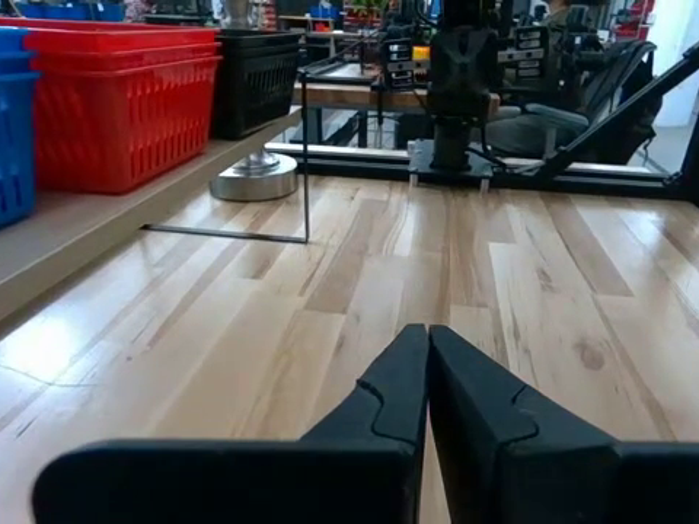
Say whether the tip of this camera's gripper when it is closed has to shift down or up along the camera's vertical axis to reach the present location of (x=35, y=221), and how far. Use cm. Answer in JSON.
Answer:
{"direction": "up", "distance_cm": 3.7}

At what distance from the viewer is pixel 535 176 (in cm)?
70.3

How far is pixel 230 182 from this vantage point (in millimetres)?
655

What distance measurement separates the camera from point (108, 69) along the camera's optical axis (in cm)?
20.6

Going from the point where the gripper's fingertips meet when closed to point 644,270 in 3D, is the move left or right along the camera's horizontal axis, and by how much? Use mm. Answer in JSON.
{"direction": "right", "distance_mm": 295}

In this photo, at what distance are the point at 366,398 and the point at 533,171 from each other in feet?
2.338

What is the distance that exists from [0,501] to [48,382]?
0.310ft

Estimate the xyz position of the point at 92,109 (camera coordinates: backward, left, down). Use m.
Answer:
(-0.214, 0.110, -0.066)

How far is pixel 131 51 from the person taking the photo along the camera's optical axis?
21.3cm

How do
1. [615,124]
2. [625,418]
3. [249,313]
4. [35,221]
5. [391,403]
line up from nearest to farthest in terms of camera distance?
[391,403]
[35,221]
[625,418]
[249,313]
[615,124]

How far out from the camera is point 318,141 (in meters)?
1.866

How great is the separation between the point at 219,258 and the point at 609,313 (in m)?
0.386

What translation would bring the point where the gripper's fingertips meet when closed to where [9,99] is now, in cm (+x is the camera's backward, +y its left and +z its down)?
(-7.9, 14.6, -8.1)

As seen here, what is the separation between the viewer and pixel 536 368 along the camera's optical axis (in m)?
0.342

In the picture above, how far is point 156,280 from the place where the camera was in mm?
465

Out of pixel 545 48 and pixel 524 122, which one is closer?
pixel 545 48

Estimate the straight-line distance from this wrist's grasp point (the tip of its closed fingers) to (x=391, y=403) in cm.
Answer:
4.4

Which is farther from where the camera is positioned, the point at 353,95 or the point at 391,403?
the point at 353,95

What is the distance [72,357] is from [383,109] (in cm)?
151.5

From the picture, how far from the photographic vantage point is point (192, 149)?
0.295 meters

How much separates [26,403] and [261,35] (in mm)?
289

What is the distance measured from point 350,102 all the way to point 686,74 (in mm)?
1257

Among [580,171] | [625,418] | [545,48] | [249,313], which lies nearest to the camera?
[625,418]

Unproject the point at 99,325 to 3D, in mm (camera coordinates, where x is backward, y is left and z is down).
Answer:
(-400, 202, 52)

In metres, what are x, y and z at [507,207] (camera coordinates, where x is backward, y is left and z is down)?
(-0.640, -0.221, -0.076)

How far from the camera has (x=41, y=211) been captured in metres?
0.217
